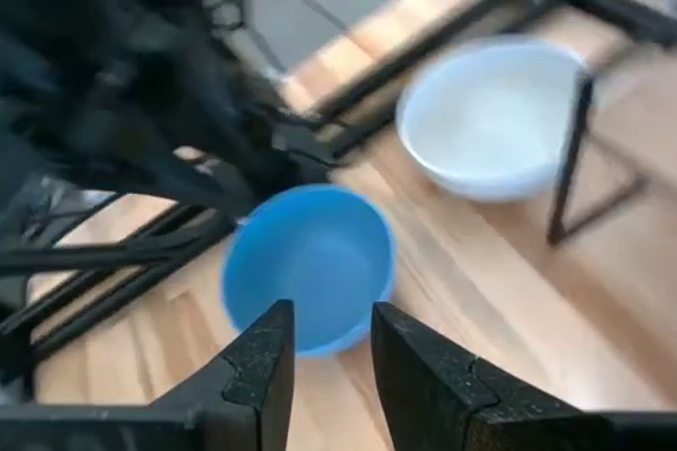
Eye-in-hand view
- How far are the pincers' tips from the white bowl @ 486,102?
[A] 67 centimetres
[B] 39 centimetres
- B
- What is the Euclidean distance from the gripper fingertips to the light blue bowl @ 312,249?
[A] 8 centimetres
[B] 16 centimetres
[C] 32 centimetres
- C
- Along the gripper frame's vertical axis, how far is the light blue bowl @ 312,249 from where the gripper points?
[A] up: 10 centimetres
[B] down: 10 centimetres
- B
